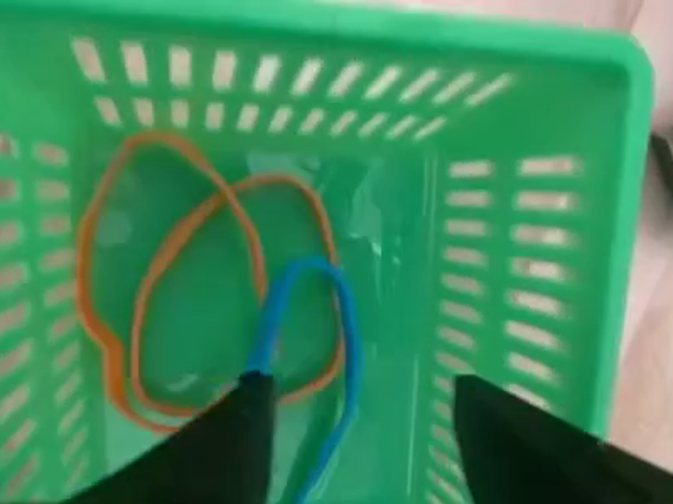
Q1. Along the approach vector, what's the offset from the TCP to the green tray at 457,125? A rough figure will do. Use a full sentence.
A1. The forward offset of the green tray at 457,125 from the gripper's fingertips along the approach axis is 3 centimetres.

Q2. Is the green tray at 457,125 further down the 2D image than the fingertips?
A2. No.

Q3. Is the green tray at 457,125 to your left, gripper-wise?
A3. no

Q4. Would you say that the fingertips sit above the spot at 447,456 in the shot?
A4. Yes.

